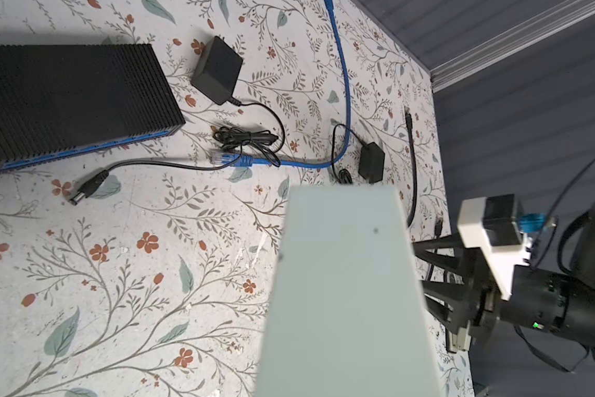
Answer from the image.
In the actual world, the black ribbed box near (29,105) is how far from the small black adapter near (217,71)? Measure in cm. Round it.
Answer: Roughly 16 cm
